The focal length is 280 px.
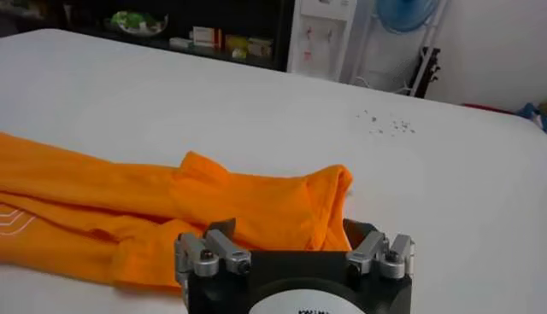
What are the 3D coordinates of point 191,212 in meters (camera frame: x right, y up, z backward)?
(-0.089, -0.056, -0.288)

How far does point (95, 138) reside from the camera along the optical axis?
1.265 ft

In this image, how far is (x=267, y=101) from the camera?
52.9cm

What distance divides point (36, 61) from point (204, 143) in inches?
18.10

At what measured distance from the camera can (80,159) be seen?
1.091 feet

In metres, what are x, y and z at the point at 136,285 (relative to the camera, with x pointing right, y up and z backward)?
(-0.117, -0.106, -0.230)

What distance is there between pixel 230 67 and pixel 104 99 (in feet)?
0.917

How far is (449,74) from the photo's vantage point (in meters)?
1.747

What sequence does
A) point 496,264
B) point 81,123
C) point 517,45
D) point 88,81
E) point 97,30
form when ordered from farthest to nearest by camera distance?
point 97,30, point 517,45, point 88,81, point 81,123, point 496,264

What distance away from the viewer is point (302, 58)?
1539 millimetres

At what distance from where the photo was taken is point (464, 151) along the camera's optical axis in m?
0.460

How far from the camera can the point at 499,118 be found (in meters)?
0.580

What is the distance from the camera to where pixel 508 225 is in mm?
334

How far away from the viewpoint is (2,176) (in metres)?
0.300

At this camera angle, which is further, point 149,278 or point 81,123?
point 81,123

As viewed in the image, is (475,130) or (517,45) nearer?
(475,130)

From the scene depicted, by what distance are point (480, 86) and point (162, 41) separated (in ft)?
6.741

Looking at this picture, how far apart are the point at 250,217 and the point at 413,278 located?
167mm

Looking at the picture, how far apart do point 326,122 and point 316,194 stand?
21.9cm

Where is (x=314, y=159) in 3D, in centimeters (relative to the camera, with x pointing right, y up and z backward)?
(5.4, -0.3, -40.0)

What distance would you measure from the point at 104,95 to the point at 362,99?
0.491 metres

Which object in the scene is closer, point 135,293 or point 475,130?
point 135,293

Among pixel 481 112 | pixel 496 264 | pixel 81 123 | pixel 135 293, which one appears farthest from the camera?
pixel 481 112
